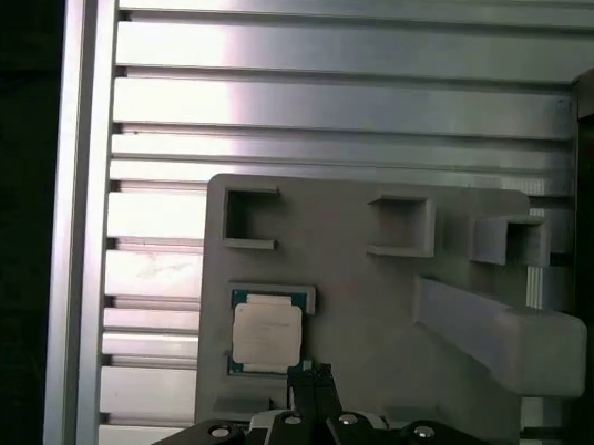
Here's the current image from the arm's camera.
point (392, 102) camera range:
0.306 m.
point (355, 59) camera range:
0.306 m.
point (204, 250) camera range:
0.294 m.
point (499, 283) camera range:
0.300 m.
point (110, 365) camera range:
0.299 m.
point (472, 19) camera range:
0.308 m.
